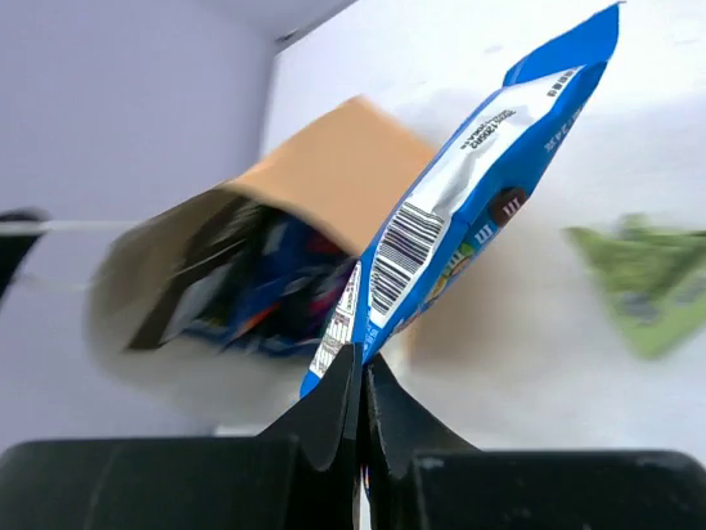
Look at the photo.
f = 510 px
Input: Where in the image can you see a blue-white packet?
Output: <485, 187>
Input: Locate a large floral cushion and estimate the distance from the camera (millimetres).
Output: I don't see the large floral cushion anywhere in the frame.
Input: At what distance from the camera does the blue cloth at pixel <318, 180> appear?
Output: I can't see the blue cloth here.
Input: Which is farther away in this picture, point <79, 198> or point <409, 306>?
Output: Point <79, 198>, it's more distant.
